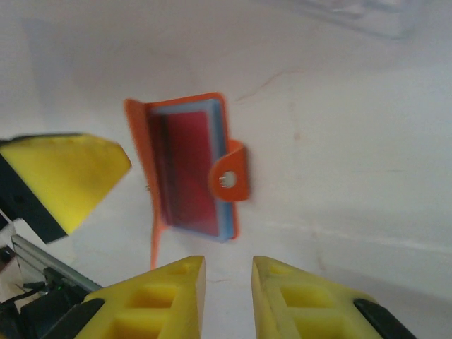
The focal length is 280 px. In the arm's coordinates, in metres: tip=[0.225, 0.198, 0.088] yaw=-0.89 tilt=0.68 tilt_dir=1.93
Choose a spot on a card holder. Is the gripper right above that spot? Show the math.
Card holder: pixel (187, 169)
Where the gripper would land: (314, 201)
Offset right in the image ≈ -0.096 m
Offset up in the image ≈ 0.003 m
Image right, in the arm's axes = (cos(yaw), sin(yaw)) = (cos(-0.89), sin(-0.89)) = (0.629, -0.777)
Image up, in the arm's axes = (-sin(yaw), cos(yaw)) = (0.777, 0.629)
Move = offset right · image right + offset up · image up = -0.096 · (0.629, -0.777) + 0.003 · (0.777, 0.629) = (-0.058, 0.076) m
Target = tip + move = (0.225, 0.198) + (-0.058, 0.076) = (0.167, 0.274) m
Length of the move = √((-0.058)² + 0.076²) = 0.096 m
Lined up (within 0.02 m)? 0.096 ≥ 0.02, so no
